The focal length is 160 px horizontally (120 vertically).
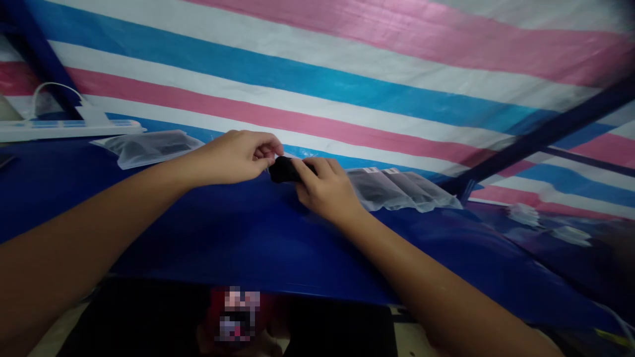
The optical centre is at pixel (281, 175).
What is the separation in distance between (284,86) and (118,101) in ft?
1.33

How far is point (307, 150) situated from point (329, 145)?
72 mm

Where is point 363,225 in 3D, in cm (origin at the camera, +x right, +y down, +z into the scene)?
(11.1, 9.0, 21.1)

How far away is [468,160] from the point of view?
0.46 meters

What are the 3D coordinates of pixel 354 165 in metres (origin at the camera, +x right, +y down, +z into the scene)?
(0.246, -0.043, 0.527)

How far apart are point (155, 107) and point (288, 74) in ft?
1.14

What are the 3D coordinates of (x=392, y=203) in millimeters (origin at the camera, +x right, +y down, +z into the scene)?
(240, 81, 337)

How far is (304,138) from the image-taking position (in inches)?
18.54

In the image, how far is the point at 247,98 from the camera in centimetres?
39.6

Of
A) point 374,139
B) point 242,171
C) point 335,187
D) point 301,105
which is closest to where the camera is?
point 242,171

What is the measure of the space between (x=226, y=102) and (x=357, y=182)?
45.0cm

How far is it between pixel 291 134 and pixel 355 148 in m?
0.21

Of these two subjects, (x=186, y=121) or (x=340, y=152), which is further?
(x=340, y=152)

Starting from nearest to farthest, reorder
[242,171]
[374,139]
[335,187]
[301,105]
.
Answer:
[242,171] → [335,187] → [301,105] → [374,139]

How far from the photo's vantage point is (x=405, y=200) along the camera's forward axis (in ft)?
1.09

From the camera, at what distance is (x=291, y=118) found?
435 millimetres

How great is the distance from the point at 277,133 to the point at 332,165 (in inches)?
11.33

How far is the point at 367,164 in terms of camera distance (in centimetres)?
52.2

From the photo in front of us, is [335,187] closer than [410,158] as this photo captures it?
Yes

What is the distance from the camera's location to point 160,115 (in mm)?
401

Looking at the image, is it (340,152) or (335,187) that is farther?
(340,152)

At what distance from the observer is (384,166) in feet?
1.70

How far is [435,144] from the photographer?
17.46 inches
